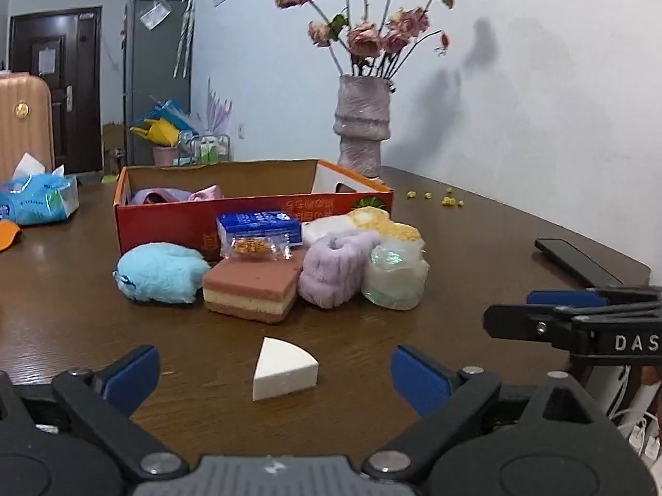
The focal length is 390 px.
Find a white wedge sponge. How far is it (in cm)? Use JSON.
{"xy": [281, 368], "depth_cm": 23.0}
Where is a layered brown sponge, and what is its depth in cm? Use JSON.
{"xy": [253, 288], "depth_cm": 30.3}
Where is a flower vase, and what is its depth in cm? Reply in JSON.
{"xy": [362, 123], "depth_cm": 82.5}
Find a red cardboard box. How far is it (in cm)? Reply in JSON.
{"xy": [173, 217], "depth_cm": 38.3}
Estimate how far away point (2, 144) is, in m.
0.53
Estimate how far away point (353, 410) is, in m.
0.23
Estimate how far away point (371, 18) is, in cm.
101.6
